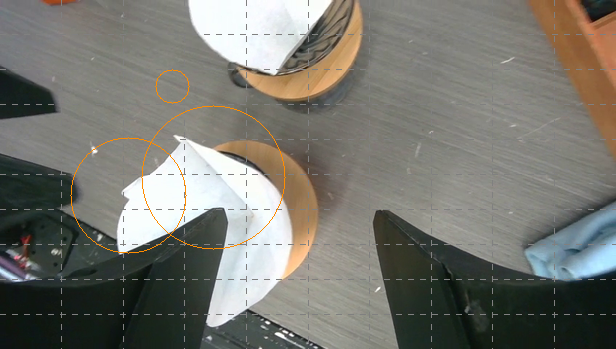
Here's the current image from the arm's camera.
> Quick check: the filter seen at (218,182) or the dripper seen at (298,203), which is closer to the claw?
The filter.
